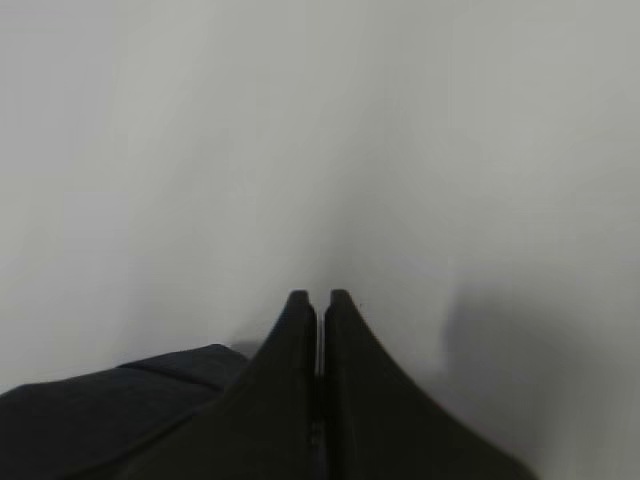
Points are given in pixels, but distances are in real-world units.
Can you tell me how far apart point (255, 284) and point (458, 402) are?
0.100 meters

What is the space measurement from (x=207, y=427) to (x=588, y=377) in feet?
0.456

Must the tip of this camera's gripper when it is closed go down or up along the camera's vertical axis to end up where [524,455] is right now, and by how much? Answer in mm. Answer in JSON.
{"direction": "down", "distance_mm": 52}

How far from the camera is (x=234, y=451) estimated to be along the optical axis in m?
0.060

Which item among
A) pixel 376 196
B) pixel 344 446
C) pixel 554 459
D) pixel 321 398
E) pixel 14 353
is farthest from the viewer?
pixel 14 353

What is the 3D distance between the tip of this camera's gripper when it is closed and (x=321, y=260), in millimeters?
92

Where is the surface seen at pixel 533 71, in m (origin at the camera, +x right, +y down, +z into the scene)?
(0.082, -0.058, 0.191)

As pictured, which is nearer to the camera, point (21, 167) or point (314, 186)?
point (314, 186)

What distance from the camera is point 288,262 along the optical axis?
0.220 metres

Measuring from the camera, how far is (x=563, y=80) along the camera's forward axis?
186mm

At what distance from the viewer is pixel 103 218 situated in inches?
11.10

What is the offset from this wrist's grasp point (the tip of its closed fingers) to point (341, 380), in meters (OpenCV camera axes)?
(0.004, 0.000, -0.041)

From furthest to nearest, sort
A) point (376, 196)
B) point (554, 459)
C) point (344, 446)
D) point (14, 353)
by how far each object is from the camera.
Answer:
point (14, 353), point (376, 196), point (554, 459), point (344, 446)

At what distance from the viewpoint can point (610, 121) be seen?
17.5 centimetres

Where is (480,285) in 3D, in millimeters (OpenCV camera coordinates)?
(58, 23, 180)

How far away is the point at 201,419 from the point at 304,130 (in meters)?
0.178

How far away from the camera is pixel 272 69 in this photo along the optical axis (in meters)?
0.249

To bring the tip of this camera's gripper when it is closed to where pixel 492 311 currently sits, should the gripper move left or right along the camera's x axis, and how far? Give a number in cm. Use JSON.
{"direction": "right", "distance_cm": 6.2}

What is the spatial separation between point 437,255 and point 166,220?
0.146 metres

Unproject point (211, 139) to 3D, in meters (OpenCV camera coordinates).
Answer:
(-0.058, -0.043, 0.258)

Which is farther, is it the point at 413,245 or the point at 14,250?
the point at 14,250

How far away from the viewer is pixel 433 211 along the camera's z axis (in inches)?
7.65

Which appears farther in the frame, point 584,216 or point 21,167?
point 21,167

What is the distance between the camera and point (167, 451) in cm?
6.1

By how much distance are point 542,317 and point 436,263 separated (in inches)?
1.61

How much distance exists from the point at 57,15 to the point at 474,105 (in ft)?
0.984

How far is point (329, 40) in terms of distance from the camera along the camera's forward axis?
237mm
